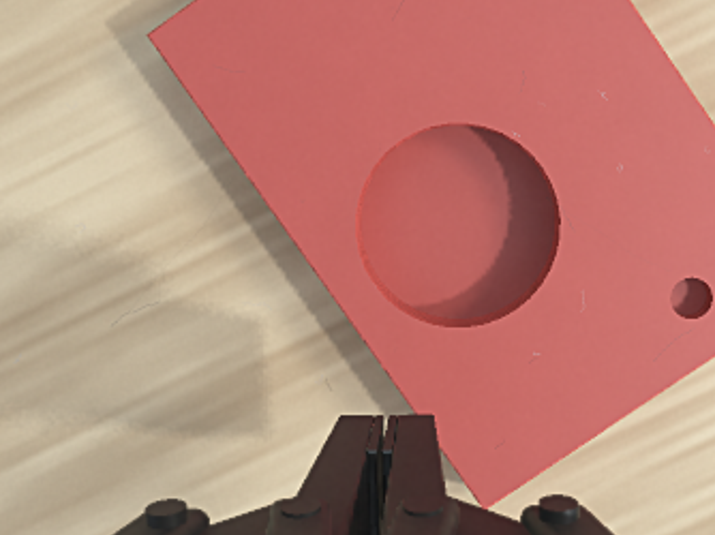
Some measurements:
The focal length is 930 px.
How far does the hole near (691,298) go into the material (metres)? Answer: 0.004 m
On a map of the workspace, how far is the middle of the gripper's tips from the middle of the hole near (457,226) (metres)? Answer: 0.040 m
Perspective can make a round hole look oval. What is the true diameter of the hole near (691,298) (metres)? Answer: 0.008 m
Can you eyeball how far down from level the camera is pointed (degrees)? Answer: 81 deg
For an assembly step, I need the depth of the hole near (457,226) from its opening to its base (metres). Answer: 0.010 m
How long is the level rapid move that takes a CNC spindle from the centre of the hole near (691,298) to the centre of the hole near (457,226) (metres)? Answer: 0.044 m
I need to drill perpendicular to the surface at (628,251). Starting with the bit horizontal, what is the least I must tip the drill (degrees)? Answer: 90 deg
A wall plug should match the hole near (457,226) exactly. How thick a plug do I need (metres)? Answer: 0.037 m
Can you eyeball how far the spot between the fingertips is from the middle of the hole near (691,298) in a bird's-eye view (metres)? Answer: 0.059 m
